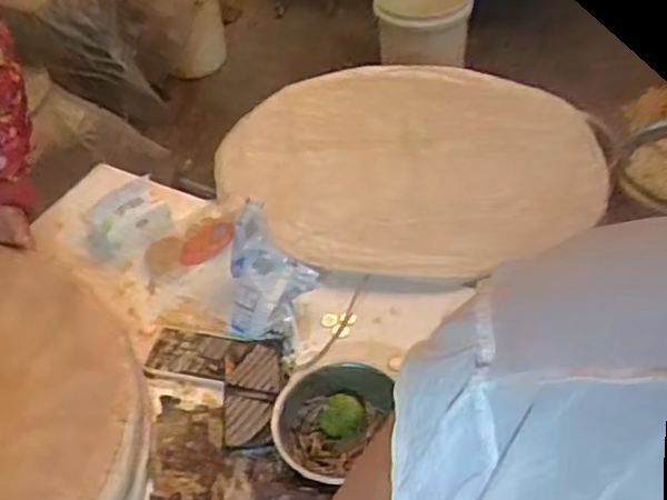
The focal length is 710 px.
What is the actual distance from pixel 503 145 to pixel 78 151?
4.324 feet

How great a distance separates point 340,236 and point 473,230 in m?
0.207

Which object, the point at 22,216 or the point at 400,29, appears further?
the point at 400,29

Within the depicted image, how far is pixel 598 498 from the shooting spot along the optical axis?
22.3 centimetres

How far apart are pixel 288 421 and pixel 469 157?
0.613 m

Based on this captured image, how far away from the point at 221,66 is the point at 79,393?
1974 millimetres

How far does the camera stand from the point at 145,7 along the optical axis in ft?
6.885

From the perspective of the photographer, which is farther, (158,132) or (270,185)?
(158,132)

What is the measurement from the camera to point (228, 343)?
996mm

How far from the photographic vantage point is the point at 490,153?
4.227ft

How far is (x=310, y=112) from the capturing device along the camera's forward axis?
1372mm

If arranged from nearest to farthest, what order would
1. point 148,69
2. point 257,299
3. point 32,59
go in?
point 257,299, point 32,59, point 148,69

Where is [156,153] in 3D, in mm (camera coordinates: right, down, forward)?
(-570, -309, 2283)

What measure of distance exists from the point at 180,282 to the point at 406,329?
0.353m

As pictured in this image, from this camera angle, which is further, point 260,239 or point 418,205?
point 418,205

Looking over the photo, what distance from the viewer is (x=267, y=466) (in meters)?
0.845

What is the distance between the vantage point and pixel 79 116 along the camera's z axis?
204.8cm

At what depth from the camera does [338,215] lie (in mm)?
1154

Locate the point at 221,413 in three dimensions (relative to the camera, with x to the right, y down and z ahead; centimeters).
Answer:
(-14.3, 21.0, 90.9)

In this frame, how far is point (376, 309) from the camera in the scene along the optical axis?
1.033m

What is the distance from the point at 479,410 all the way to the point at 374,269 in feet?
2.648

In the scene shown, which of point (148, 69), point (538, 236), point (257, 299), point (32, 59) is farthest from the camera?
point (148, 69)

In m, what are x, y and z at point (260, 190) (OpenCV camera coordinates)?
(-0.121, -0.098, 1.175)
